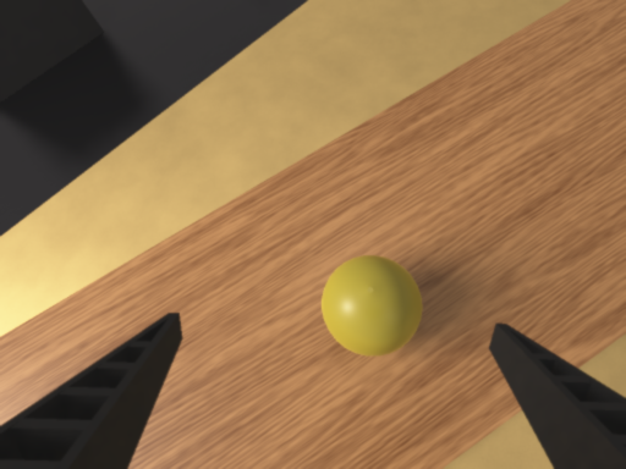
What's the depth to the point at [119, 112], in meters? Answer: About 1.704 m
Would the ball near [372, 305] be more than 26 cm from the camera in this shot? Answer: No
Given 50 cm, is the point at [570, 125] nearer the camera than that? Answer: Yes
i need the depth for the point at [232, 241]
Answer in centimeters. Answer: About 27.4 cm
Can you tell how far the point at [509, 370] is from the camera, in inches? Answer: About 3.8 in
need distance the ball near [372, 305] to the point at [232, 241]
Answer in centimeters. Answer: About 13.3 cm
